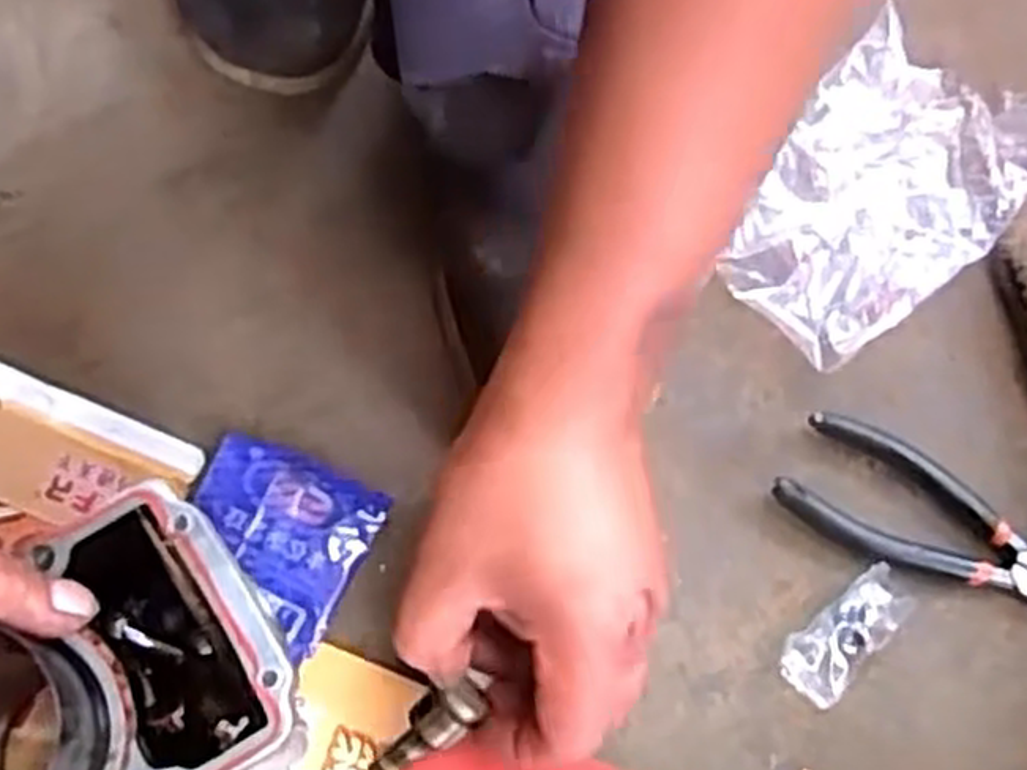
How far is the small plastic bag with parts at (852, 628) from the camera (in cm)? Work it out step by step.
Edges: (891, 571), (791, 689)
Real size ≈ 6.2 cm
Apparent size = sqrt((891 - 791)^2 + (689 - 571)^2) = 155 px
Focal length ≈ 1130 px
Depth = focal length * real size / apparent size = 1130 * 6.2 / 155 = 45.2 cm
